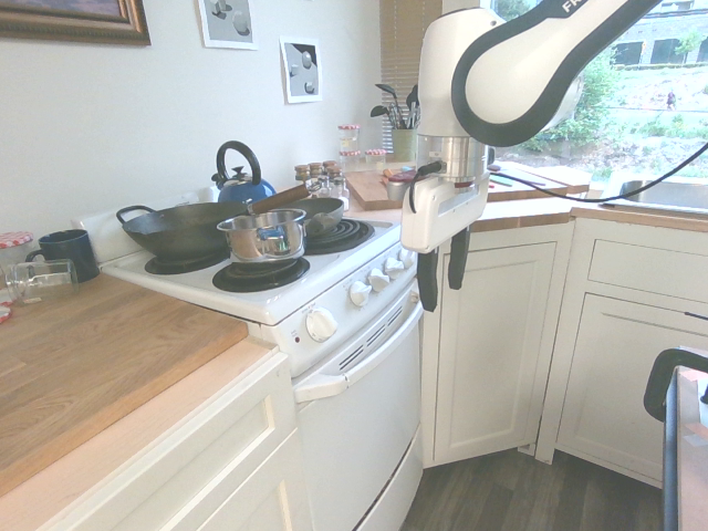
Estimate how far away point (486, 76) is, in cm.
37.6
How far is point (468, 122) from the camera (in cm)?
41.5
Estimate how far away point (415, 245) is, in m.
0.502
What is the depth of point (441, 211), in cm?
51.3
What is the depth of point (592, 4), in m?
0.337
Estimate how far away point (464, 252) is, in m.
0.622
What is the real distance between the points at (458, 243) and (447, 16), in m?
0.288
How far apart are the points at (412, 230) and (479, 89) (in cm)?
16.8
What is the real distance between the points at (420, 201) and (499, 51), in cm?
16.7
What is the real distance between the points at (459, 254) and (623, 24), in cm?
34.2
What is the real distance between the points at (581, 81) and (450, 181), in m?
0.164
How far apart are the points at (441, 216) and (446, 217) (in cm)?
1.4
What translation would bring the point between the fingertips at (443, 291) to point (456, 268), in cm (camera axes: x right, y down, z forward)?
2.4, -3.3, 2.1
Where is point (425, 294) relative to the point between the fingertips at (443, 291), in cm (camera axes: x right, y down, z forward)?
-3.2, 0.2, -4.1
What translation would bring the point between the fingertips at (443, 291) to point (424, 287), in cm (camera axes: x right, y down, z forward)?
-3.4, -0.9, -4.6
